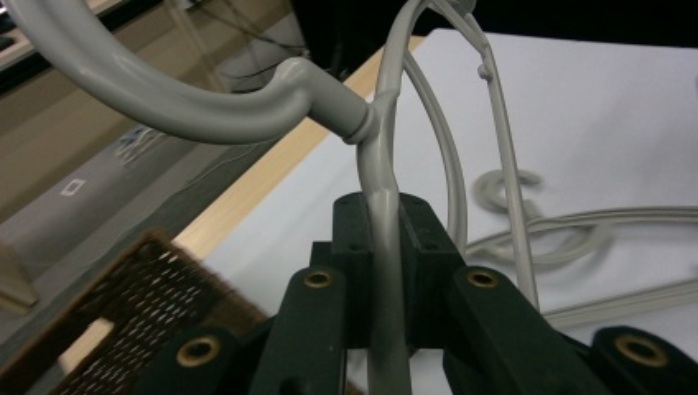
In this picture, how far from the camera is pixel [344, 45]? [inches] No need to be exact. It's about 58 in away.
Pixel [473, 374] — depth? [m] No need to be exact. Maybe 0.06 m.
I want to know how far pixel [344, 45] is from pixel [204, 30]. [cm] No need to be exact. Approximately 57 cm.
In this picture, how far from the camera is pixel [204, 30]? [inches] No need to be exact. That's 57 in.
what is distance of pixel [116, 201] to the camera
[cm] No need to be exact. Roughly 170 cm.
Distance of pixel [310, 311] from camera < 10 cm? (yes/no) yes
